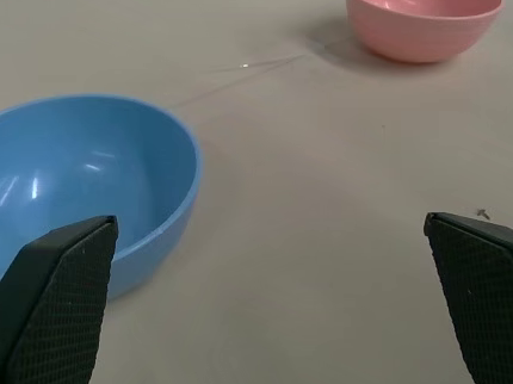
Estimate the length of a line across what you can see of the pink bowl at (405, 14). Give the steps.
True size ≈ 11.2 cm
Endpoints: (348, 14), (498, 14)
Apparent size = 498 − 348 = 150 px
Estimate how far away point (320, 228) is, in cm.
26.7
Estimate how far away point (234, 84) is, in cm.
39.6
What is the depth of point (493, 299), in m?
0.078
